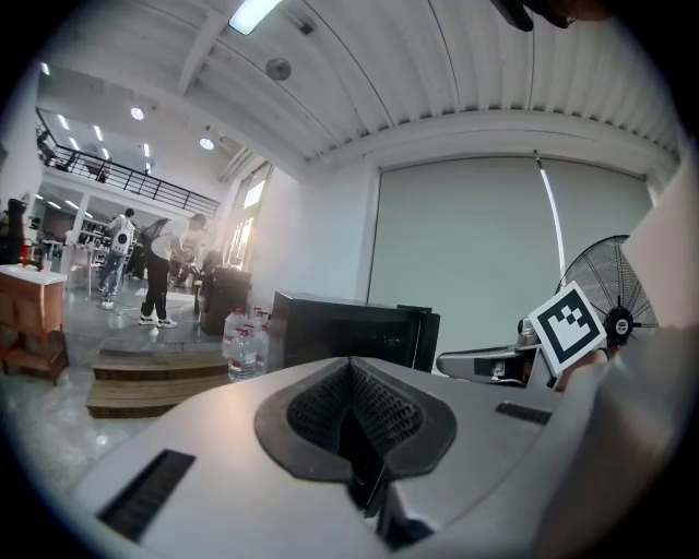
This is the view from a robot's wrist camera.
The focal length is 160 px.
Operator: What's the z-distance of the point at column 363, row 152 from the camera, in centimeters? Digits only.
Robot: 184
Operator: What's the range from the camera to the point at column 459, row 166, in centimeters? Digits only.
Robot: 144
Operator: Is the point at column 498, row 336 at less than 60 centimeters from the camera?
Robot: no
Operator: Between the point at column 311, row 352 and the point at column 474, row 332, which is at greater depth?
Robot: point at column 474, row 332
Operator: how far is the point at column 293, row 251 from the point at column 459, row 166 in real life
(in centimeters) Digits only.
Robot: 236
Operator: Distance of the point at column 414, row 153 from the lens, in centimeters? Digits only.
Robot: 162
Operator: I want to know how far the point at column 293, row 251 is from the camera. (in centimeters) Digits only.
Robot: 225
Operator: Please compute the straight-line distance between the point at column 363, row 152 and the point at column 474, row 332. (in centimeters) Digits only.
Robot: 239
